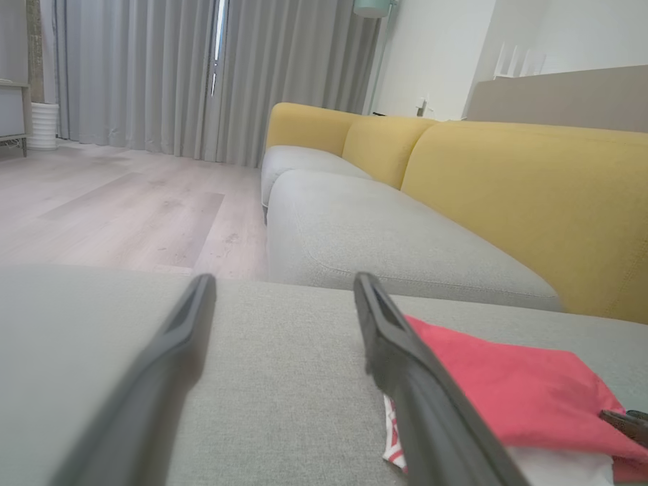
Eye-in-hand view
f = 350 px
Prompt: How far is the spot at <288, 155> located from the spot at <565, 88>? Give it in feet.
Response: Close to 4.3 feet.

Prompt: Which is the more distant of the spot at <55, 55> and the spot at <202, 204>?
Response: The farther one is the spot at <55, 55>.

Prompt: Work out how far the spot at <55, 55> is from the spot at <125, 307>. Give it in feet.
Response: Around 12.8 feet, point to point.

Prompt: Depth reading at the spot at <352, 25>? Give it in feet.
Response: The depth is 11.1 feet.

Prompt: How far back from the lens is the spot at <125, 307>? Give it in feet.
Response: Estimated at 1.0 feet.

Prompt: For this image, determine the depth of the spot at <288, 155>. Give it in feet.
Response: 6.9 feet from the camera.

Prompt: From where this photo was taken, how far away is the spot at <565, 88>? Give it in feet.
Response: Looks like 4.2 feet.

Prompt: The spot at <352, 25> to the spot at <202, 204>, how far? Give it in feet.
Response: That's roughly 8.1 feet.

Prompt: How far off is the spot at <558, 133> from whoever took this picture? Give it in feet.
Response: Somewhere near 3.2 feet.

